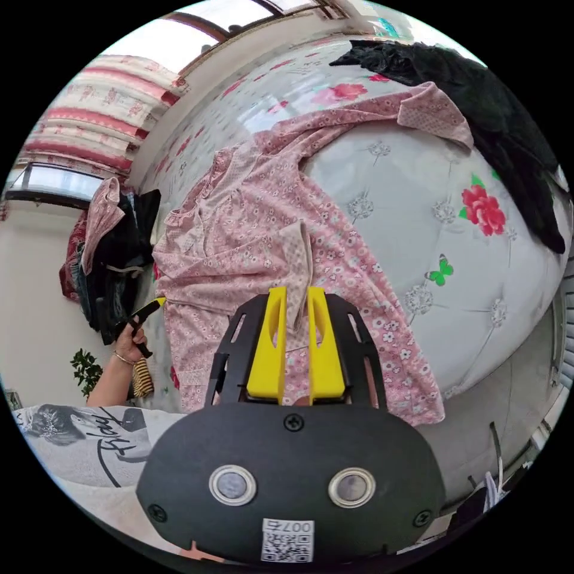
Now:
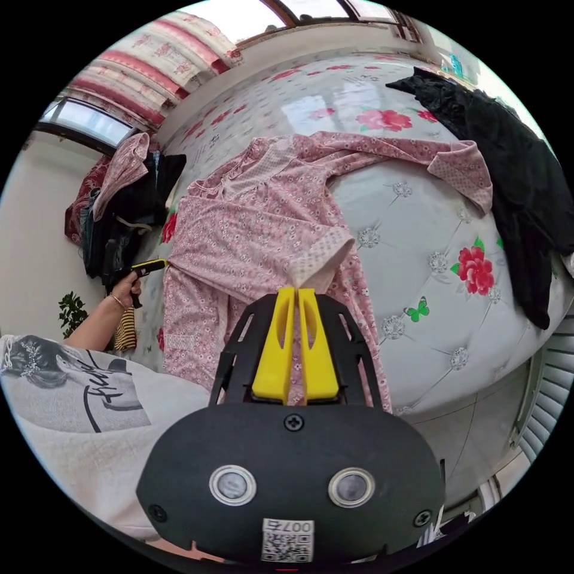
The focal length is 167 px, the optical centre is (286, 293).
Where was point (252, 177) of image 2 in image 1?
[223, 189]
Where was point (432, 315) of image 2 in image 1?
[457, 272]
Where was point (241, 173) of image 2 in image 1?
[213, 189]
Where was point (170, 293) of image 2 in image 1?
[172, 329]
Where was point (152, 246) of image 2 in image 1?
[147, 286]
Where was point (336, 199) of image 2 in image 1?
[314, 179]
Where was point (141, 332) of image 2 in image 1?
[155, 374]
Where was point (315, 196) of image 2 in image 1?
[291, 183]
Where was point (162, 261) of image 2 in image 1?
[157, 300]
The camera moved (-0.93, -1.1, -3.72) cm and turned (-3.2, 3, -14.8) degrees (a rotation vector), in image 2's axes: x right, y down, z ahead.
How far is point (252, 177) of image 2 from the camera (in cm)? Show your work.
Match in image 1: (223, 189)
Lens distortion: too large to triangulate
Depth by eye: about 35.7 cm
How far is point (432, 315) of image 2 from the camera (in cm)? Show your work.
Match in image 1: (457, 272)
Lens distortion: too large to triangulate
Depth by eye: about 18.1 cm
